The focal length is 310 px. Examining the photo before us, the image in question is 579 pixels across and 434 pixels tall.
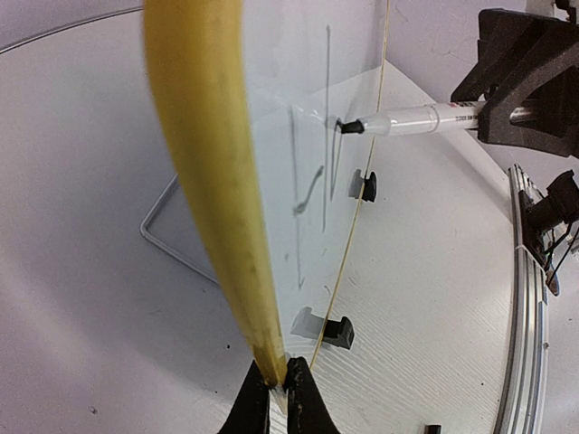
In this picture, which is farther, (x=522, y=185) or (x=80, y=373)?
(x=522, y=185)

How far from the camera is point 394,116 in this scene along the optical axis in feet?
0.288

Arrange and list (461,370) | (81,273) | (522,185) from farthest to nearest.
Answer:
1. (522,185)
2. (461,370)
3. (81,273)

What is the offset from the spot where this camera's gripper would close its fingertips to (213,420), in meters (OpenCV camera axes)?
(-0.043, 0.078, 0.064)

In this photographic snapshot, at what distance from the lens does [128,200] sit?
21.4cm

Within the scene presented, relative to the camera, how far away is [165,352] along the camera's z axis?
0.559 ft

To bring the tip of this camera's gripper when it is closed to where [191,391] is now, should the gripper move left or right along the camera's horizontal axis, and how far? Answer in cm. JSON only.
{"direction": "left", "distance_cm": 5.6}

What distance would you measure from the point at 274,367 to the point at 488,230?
1.566 feet

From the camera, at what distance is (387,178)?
0.360m

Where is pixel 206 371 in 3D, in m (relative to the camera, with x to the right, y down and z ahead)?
(-0.048, 0.101, 0.174)

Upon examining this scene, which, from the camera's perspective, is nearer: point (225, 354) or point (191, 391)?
point (191, 391)

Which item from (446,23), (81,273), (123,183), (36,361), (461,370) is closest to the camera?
(36,361)

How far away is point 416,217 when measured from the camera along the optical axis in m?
0.344

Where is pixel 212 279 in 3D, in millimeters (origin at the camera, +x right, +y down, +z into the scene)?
(-49, 48, 210)

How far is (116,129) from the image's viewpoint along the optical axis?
9.51 inches

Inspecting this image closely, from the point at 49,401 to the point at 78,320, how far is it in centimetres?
5.7

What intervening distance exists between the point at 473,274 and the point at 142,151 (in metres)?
0.398

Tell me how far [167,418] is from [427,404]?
0.214m

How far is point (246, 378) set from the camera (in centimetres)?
7.8

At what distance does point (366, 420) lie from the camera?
7.54 inches

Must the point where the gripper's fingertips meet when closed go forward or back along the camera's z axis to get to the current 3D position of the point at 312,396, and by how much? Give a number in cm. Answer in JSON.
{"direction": "back", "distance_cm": 2.5}

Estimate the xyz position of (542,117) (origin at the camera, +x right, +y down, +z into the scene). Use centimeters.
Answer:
(12.9, -4.6, 11.0)

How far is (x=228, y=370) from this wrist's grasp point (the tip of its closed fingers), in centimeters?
10.6

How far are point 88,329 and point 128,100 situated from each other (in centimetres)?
21.4

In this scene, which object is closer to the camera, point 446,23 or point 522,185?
point 446,23

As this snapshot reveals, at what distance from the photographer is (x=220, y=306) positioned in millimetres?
202

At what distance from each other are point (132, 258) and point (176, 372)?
0.082 meters
